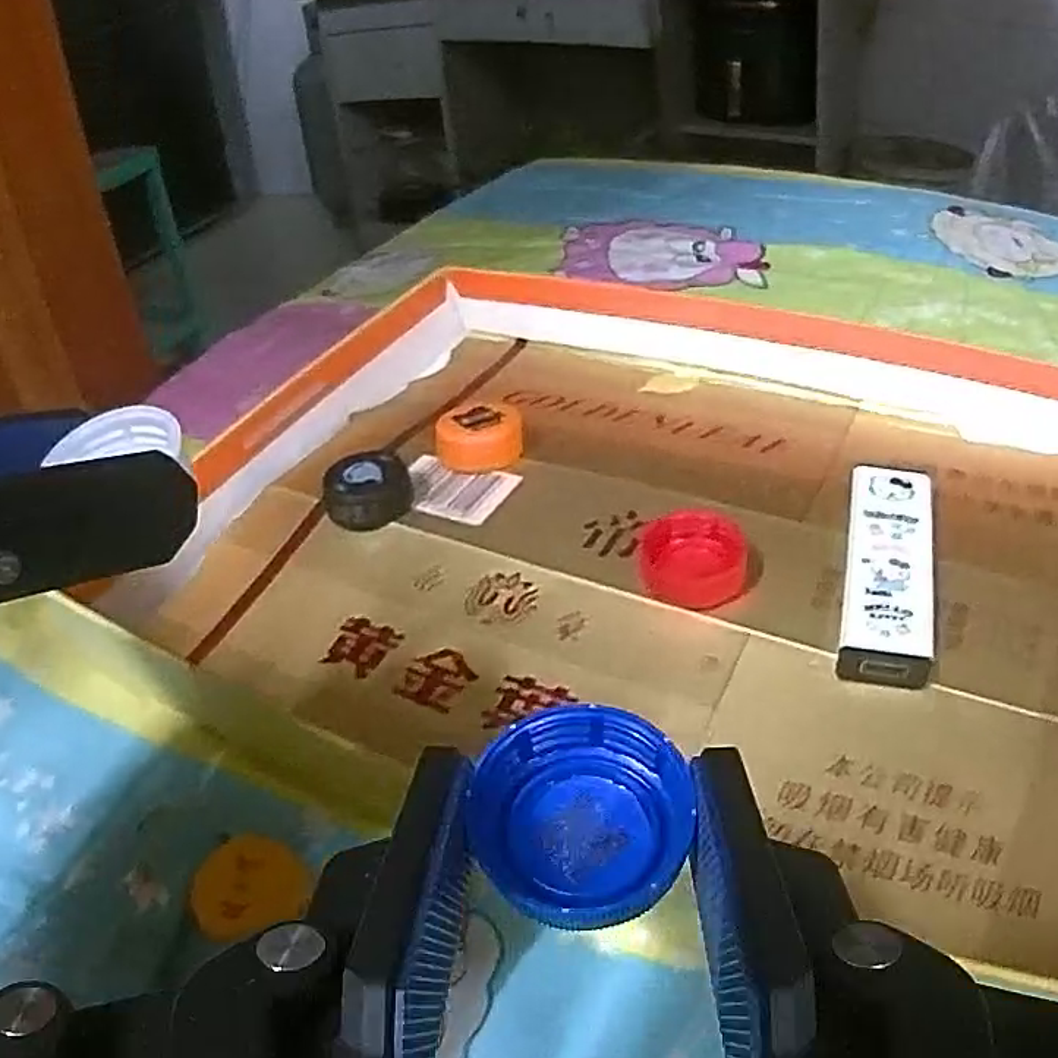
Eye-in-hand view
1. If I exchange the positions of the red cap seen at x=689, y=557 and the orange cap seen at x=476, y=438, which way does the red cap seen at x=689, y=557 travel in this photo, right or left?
left
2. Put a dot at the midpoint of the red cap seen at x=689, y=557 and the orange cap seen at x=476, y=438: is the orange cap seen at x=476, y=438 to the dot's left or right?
left
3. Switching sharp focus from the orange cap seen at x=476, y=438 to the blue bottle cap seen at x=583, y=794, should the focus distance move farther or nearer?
nearer
